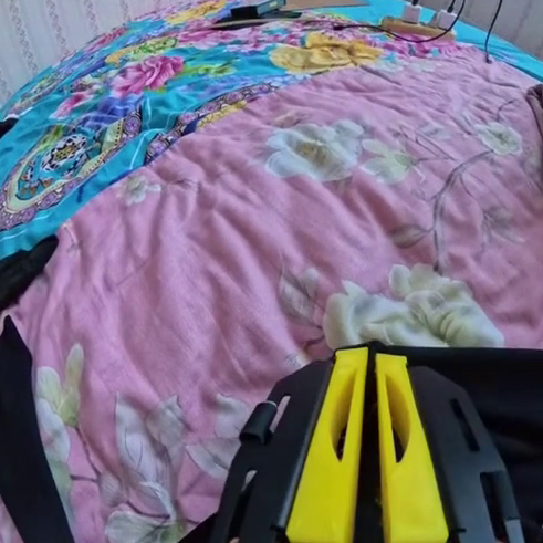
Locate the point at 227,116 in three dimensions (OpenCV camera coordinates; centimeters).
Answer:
(-10.4, -31.0, 61.8)

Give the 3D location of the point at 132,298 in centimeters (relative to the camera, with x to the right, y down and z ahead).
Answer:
(-18.0, 2.5, 39.4)

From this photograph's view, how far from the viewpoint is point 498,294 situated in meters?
0.33

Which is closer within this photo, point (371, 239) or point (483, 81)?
point (371, 239)

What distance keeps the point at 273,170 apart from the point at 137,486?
0.44m

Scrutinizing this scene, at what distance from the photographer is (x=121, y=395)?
12.96 inches

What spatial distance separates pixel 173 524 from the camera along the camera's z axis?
0.849 ft

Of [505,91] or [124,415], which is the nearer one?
[124,415]

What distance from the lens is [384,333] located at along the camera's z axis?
32.8 centimetres

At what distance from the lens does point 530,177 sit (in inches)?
17.49

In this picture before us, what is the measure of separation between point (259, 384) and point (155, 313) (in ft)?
0.51

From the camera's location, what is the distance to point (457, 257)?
0.37 m

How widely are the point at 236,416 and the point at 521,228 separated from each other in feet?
1.61

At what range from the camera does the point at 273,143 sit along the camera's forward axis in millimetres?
515

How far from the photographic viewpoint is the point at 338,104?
0.58 metres

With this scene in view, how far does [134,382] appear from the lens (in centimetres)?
33.7

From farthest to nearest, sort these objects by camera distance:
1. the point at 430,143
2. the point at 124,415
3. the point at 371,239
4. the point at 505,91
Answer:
the point at 505,91, the point at 430,143, the point at 371,239, the point at 124,415

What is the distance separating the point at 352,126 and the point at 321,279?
31.6 cm

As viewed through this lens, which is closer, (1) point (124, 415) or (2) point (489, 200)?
(1) point (124, 415)

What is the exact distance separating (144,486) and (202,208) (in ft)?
1.16

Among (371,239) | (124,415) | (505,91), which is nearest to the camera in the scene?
(124,415)

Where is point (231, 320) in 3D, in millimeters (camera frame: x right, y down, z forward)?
(-46, 54, 361)

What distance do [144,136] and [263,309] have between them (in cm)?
48.8
